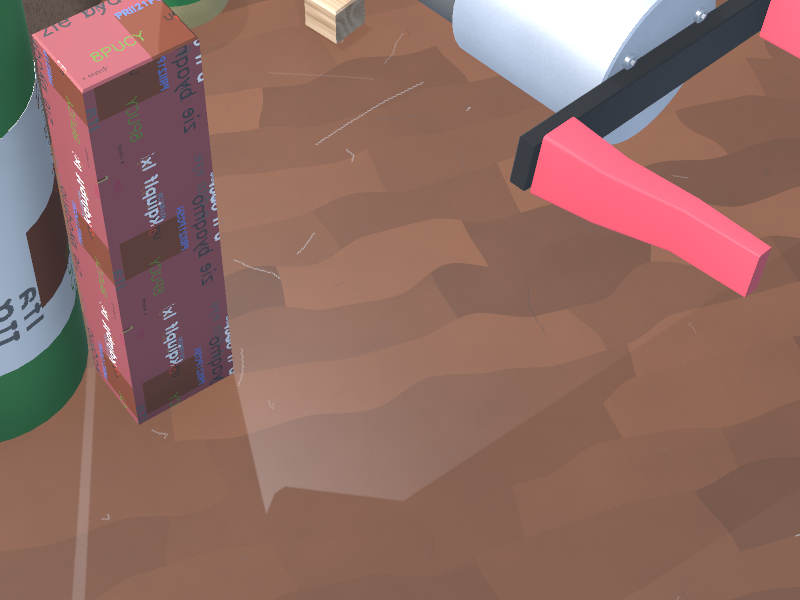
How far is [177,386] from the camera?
2.593ft

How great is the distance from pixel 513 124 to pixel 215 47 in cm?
14.6

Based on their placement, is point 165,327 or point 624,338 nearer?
point 165,327

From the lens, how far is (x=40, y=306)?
2.456 ft

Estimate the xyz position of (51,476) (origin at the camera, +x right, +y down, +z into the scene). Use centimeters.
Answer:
(-13.5, 6.9, 77.7)

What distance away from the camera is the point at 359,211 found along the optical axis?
2.838ft

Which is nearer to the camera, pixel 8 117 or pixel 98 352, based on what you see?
pixel 8 117

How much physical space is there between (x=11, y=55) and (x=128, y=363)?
0.476ft

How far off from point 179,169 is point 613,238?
22.7cm

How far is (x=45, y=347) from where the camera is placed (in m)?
0.765

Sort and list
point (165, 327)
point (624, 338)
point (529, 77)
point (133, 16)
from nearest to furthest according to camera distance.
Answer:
point (529, 77) → point (133, 16) → point (165, 327) → point (624, 338)

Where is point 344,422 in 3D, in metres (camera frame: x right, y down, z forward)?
(-0.022, 0.049, 0.794)

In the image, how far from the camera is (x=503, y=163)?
0.883 m

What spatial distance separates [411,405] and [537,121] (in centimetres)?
16.9

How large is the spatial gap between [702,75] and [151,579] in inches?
13.97

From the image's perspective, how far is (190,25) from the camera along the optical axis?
36.87 inches

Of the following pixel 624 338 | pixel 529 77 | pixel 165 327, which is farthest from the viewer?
pixel 624 338

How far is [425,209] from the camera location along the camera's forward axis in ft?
2.840

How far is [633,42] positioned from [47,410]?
1.080ft

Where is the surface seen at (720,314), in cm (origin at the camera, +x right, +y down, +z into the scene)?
(13.3, 0.6, 82.9)

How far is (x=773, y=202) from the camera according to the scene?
868 mm

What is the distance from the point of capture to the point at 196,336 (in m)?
0.776
